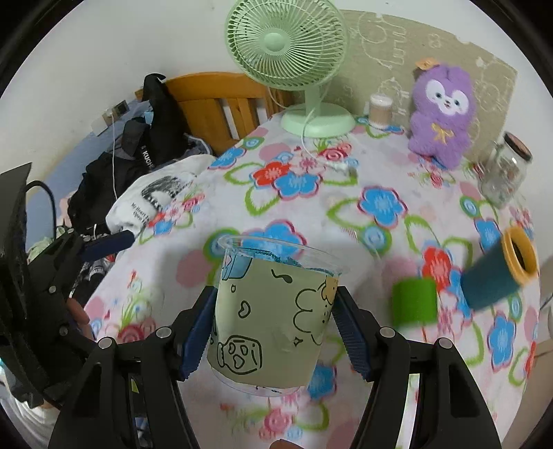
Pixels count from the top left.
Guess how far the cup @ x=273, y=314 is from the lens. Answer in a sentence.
I'd estimate 3.4 in.

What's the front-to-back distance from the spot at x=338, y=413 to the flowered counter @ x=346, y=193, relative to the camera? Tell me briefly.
Approximately 6.1 in.

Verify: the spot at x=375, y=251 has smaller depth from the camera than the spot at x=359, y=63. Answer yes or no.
yes

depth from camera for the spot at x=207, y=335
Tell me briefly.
Close to 3.6 in.

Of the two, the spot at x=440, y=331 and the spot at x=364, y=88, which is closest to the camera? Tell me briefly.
The spot at x=440, y=331.

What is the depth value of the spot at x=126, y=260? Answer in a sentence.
The depth is 11.6 in.

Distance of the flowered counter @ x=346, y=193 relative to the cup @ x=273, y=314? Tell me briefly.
Around 10.3 in, point to point.

